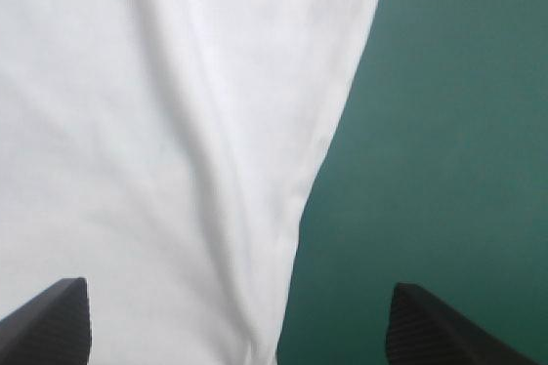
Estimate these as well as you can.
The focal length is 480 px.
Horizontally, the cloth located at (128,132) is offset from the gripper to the left.
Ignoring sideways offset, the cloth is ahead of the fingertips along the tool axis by 0.116 metres.
